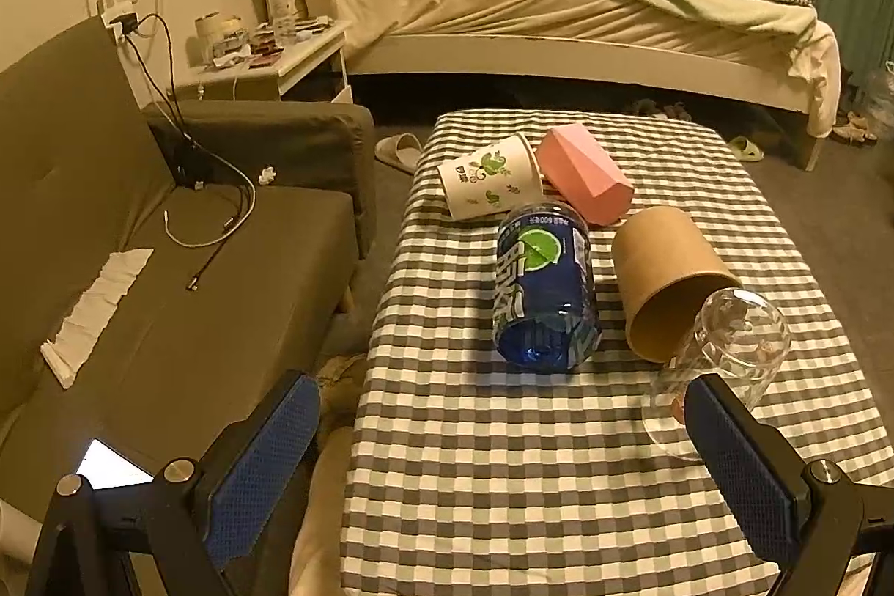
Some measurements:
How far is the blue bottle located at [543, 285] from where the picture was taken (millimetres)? About 267 millimetres.
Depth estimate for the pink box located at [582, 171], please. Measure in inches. I'd say 15.4 inches.
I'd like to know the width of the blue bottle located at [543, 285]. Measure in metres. About 0.063 metres, judging by the image.
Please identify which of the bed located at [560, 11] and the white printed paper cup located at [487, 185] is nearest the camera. The white printed paper cup is in front.
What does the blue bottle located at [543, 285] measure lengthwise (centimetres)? That's around 11.8 centimetres.
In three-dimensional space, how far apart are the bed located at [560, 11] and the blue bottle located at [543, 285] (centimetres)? It comes to 126.2 centimetres.
